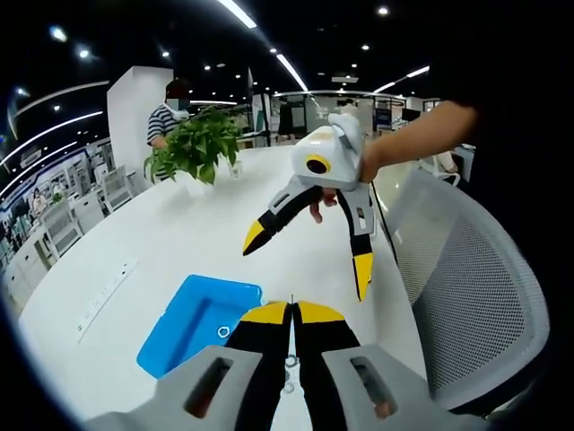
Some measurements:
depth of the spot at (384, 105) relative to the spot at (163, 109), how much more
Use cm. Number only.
374.2
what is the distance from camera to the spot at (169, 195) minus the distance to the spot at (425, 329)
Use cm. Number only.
56.2
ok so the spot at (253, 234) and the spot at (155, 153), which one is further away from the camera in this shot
spot at (155, 153)
